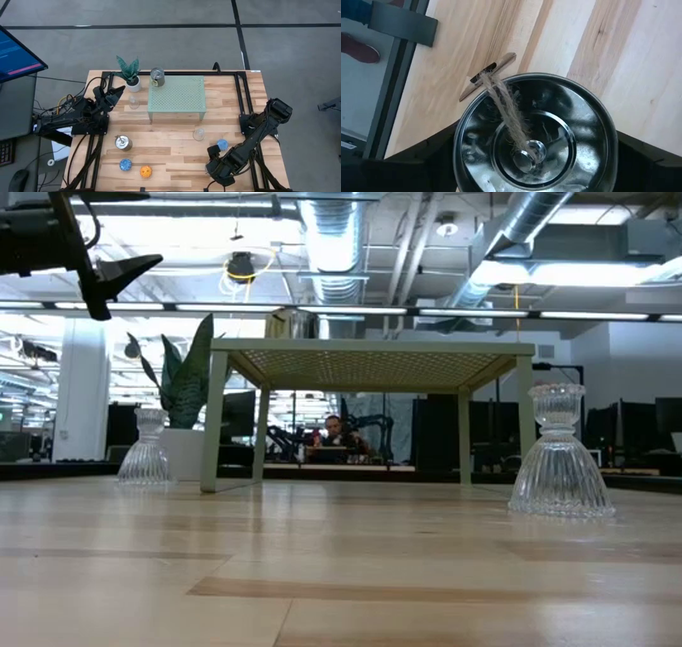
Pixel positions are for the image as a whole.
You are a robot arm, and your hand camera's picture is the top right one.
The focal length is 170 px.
Operator: gripper has to go right for the dark frame rail located at (393, 85)? (yes/no)
Robot: No.
Operator: Across and up/down, how far is the small wooden stick located at (505, 60) from where the TCP is pointing? (in cm) Digits only. Count right and up as positive.
Robot: [-1.6, 3.0]
Operator: What is the remaining forward travel for the fingers to reach the small wooden stick located at (505, 60)? (in cm) Digits only.
Robot: 6.8
Operator: Euclidean distance, fingertips → the shiny silver candle stick holder located at (535, 135)? (in cm) Digits only.
Robot: 3.4
Operator: How deep is the dark frame rail located at (393, 85) relative to the fingertips, in the gripper's pointing direction? (in cm) Digits only.
Robot: 6.4
